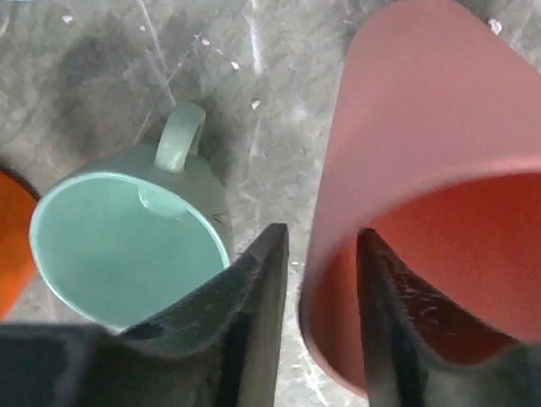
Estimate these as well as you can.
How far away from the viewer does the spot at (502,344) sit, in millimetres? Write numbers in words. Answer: Sixty-six millimetres
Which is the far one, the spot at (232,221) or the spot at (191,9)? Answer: The spot at (232,221)
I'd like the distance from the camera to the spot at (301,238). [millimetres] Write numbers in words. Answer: Two hundred eighty-three millimetres
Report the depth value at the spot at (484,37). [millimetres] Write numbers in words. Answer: One hundred forty-six millimetres
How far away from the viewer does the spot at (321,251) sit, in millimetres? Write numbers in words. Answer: One hundred four millimetres
